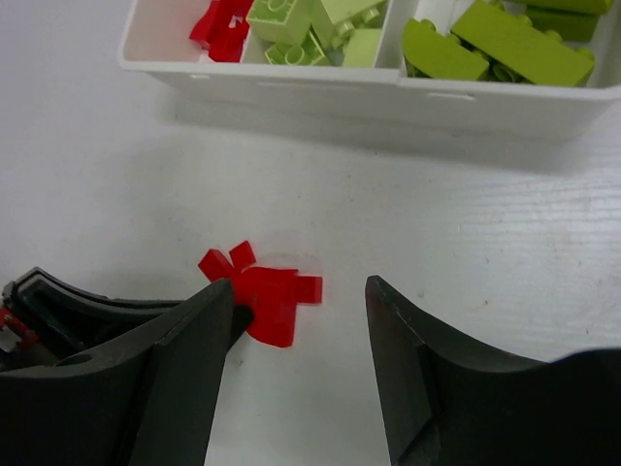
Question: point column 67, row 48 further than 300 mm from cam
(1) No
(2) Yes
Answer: (2)

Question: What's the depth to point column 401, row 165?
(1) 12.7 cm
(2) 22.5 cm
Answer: (2)

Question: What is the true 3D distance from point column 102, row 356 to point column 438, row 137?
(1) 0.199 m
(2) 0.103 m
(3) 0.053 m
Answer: (1)

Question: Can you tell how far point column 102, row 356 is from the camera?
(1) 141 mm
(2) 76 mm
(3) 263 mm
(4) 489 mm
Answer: (2)

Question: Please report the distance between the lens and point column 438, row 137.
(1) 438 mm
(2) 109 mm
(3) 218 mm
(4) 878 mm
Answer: (3)

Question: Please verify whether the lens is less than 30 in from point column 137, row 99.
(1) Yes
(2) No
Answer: (1)

